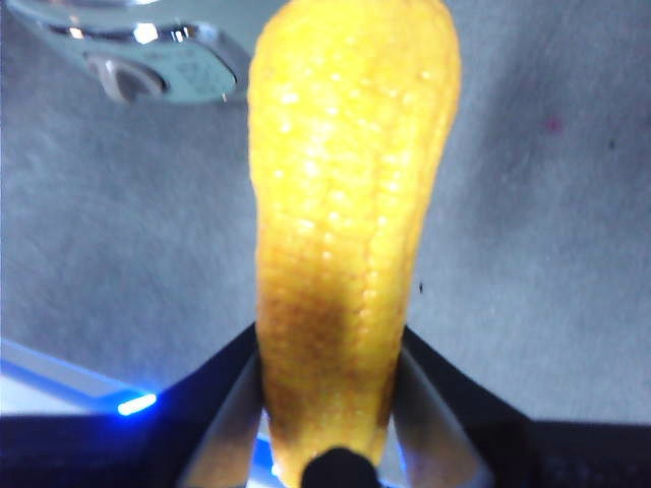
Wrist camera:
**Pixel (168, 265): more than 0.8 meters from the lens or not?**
No

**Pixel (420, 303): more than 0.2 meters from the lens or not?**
Yes

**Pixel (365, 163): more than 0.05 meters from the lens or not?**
Yes

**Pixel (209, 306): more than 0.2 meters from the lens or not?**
Yes

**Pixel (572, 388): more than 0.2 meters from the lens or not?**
Yes

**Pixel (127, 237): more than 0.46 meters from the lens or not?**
No

